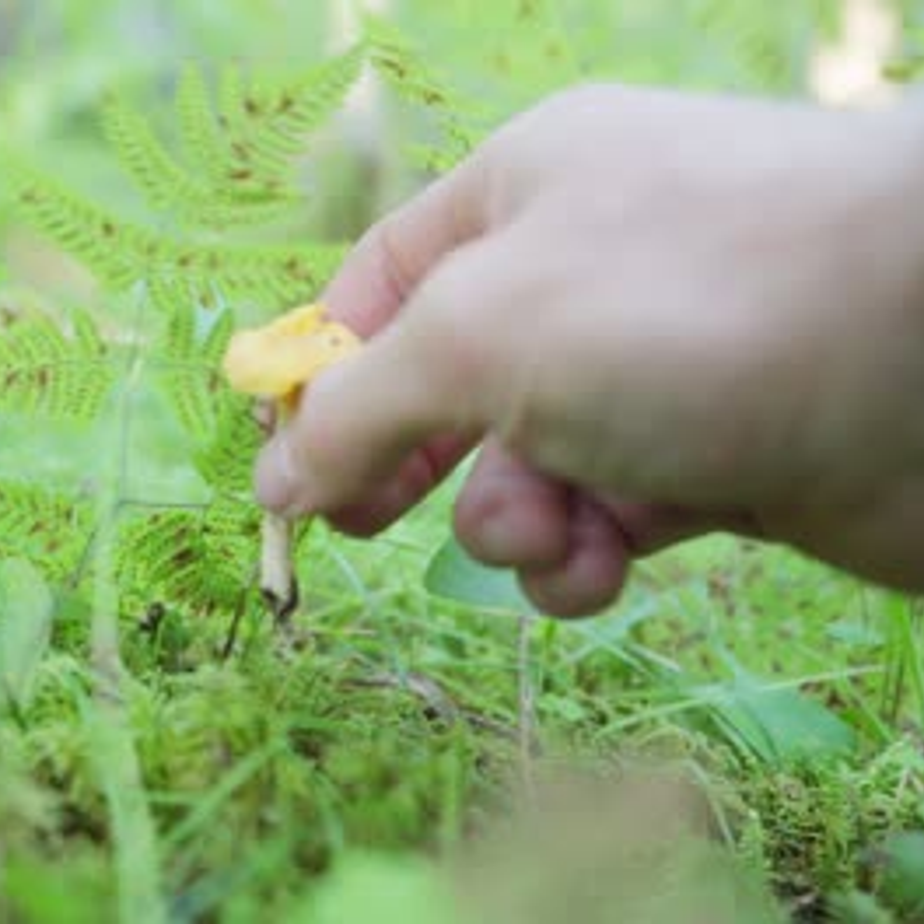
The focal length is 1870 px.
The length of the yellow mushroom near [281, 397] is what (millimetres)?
58mm
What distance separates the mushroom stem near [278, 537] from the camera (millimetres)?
364mm
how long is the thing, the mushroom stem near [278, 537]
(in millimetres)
45mm
